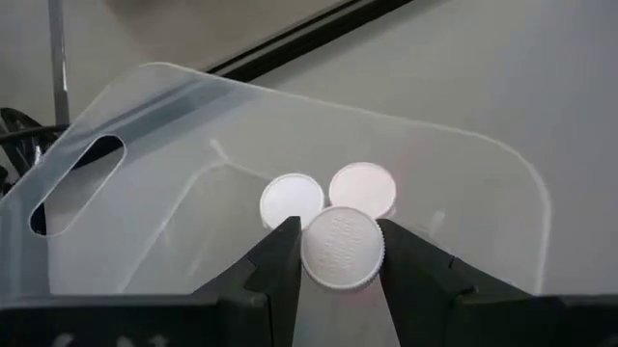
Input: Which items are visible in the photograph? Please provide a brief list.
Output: Three round white objects, a translucent plastic item with a handle slot, black gripper fingers and some dark cables.
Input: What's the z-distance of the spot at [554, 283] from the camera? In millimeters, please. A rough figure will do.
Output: 159 millimeters.
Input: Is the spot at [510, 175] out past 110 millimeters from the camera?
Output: Yes.
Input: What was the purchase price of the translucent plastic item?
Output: The price of the translucent plastic item cannot be determined from the photograph.
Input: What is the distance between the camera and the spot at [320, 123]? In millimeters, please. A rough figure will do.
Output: 232 millimeters.
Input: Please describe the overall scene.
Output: A black two-fingered gripper holds a round white object near the bottom centre of the view. Beyond it, two similar round objects rest on a translucent plastic item with an elongated handle opening. The surroundings are mostly grey surfaces, with a dark strip at the top and dark cables at the left.
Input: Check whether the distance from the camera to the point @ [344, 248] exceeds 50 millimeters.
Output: Yes.
